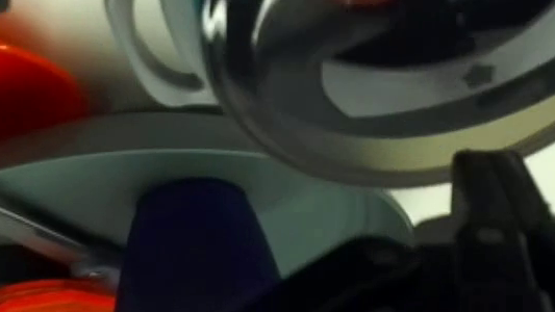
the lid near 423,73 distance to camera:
17.3 cm
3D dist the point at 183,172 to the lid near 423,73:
17.1 cm
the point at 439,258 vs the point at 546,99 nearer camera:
the point at 439,258
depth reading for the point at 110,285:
36.0 cm
